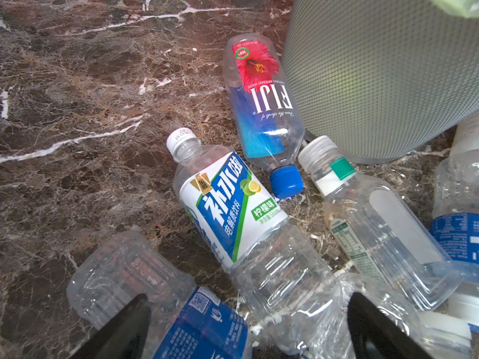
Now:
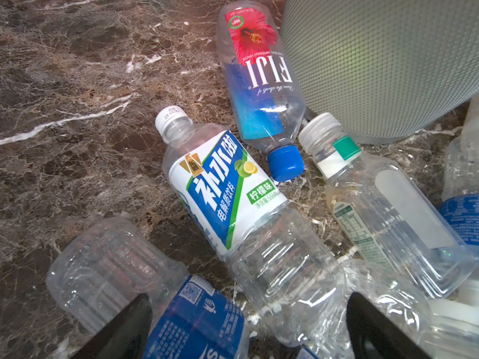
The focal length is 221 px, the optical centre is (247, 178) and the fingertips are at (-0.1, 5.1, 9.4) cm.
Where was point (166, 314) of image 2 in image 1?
[177, 322]
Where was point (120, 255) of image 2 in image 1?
[134, 266]
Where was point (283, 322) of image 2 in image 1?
[283, 332]
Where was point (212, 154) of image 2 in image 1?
[219, 174]
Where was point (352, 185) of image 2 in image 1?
[348, 202]
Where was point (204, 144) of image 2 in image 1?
[212, 164]
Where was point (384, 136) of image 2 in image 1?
[378, 157]
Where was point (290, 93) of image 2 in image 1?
[291, 118]
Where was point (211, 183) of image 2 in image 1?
[219, 200]
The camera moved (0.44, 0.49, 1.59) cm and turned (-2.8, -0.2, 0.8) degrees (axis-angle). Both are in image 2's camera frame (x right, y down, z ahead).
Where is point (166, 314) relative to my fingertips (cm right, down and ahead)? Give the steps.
Match in image 1: (177, 322)
Lens distortion: small
Without the rotation = (177, 322) rotated by (2.8, 0.2, -0.8) degrees = (182, 308)
Shift in x = 182 - 166 = 16 px
Pixels from centre = 182 - 247 = -65 px
Depth = (focal length * move right - pixels from centre * move ahead) / shift = (221 * 0.44 - (-65) * 1.59) / 16 = (97.24 - (-103.35)) / 16 = 200.59 / 16 = 12.5 cm
Right of the camera: about -4.5 cm
Down from the camera: about 7.2 cm
Offset = (right, down, depth) - fingertips = (-4.5, 7.2, 12.5) - (-0.1, 5.1, 9.4) = (-4.4, 2.1, 3.1) cm
Would the fingertips close on that exact spot? no
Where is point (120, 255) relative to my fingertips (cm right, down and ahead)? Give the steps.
Match in image 1: (134, 266)
Lens distortion: small
Without the rotation = (134, 266) rotated by (2.8, 0.2, -0.8) degrees = (138, 255)
Shift in x = 138 - 120 = 18 px
Pixels from centre = 138 - 247 = -109 px
Depth = (focal length * move right - pixels from centre * move ahead) / shift = (221 * 0.44 - (-109) * 1.59) / 18 = (97.24 - (-173.31)) / 18 = 270.55 / 18 = 15.0 cm
Right of the camera: about -8.6 cm
Down from the camera: about 4.9 cm
Offset = (right, down, depth) - fingertips = (-8.6, 4.9, 15.0) - (-0.1, 5.1, 9.4) = (-8.5, -0.2, 5.6) cm
Would the fingertips close on that exact spot? no
